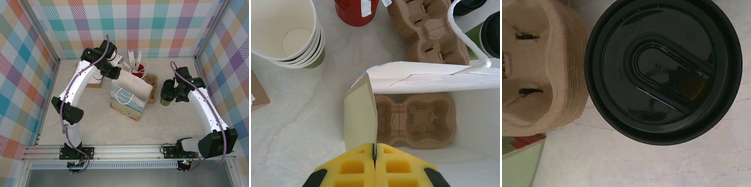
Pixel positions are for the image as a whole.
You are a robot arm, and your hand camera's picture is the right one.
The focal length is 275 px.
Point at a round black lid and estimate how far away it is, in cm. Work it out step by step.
Pixel: (664, 62)
Opposite edges: (586, 64), (741, 64)
Size in pixels = 741 - 586 = 155 px
Real size ~ 8.6 cm
Depth = focal length * real size / size in pixels = 275 * 8.6 / 155 = 15.3 cm
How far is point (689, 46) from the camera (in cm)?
14.1
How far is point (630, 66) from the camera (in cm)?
14.7
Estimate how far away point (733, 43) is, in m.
0.144
